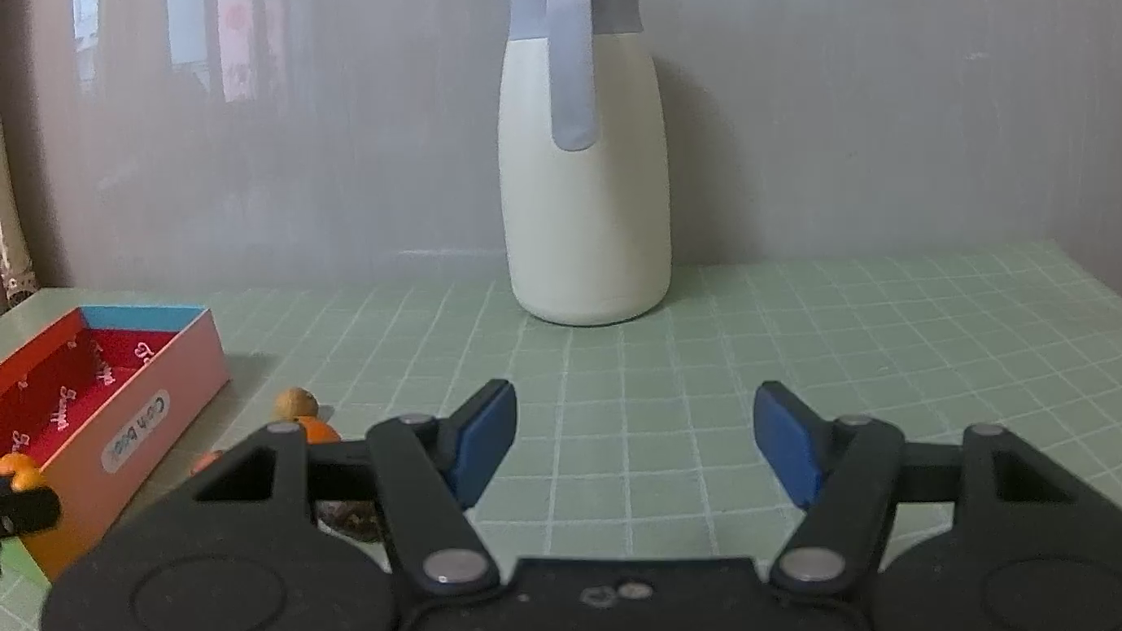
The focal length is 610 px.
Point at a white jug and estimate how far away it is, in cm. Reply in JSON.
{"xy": [580, 120], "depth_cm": 36.1}
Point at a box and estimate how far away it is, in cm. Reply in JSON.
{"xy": [124, 392], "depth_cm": 25.5}
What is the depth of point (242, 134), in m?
0.537
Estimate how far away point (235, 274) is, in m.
0.586
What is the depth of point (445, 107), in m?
0.536
